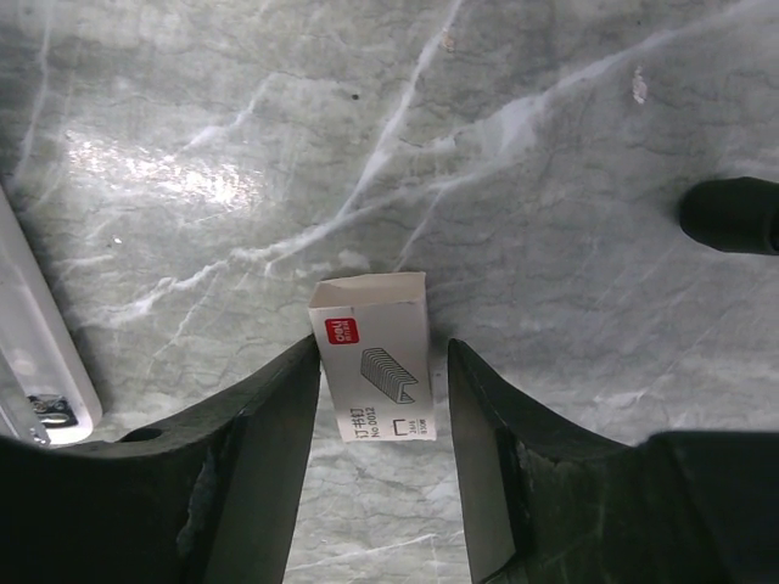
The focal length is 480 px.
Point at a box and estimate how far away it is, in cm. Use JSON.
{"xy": [369, 319], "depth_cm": 12.7}
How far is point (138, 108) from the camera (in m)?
0.115
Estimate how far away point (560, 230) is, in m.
0.133
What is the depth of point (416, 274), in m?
0.136
